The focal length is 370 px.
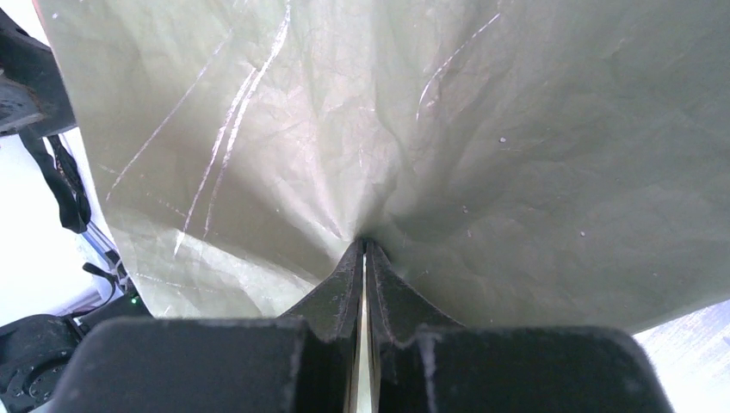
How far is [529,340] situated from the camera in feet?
0.105

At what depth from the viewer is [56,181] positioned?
1.546ft

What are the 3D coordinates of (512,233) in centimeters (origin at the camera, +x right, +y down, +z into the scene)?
(4.6, 0.9, 11.9)

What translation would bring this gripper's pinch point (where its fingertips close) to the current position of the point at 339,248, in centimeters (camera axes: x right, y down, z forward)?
(-1.1, 0.1, 1.1)

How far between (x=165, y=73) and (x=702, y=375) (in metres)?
0.220

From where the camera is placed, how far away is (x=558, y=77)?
0.095 m

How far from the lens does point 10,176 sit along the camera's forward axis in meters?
0.542

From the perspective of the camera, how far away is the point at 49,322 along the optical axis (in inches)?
15.31

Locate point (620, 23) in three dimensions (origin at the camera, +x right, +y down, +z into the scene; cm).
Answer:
(5.7, -4.1, 8.3)

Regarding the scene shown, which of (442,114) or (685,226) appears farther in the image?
(442,114)

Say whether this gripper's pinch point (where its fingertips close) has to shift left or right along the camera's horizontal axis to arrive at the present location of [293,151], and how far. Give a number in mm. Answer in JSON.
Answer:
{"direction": "left", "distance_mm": 29}

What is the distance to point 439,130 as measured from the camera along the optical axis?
119 millimetres

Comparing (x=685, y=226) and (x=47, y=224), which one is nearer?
(x=685, y=226)

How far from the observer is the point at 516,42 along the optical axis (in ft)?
0.318

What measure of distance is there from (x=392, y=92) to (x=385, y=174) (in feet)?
0.094

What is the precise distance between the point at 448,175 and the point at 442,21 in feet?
0.152

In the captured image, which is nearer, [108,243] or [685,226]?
[685,226]

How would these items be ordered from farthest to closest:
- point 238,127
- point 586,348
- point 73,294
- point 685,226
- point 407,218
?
1. point 73,294
2. point 238,127
3. point 407,218
4. point 685,226
5. point 586,348

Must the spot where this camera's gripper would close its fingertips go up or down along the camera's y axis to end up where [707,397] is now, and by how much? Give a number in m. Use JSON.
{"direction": "down", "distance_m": 0.034}

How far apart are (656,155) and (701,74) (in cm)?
2.0

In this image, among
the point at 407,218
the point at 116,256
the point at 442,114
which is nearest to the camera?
the point at 442,114

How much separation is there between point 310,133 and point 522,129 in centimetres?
7.8

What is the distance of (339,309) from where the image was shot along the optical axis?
8.2cm

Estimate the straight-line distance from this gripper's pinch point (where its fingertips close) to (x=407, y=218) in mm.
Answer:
23

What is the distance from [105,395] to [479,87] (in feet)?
0.350

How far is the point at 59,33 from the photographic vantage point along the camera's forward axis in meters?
0.163

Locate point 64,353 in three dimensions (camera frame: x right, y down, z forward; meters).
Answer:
(-0.304, 0.147, 0.368)
